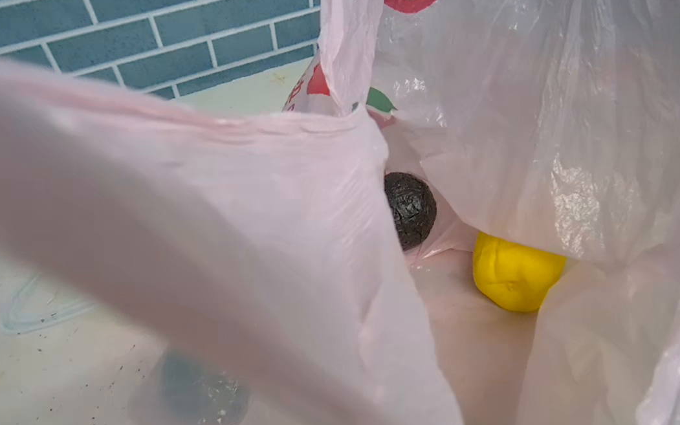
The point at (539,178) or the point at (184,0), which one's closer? The point at (539,178).
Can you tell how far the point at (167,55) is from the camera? 61.6 centimetres.
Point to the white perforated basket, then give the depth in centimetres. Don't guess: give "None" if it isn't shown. None
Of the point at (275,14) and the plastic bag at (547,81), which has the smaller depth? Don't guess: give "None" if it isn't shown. The plastic bag at (547,81).
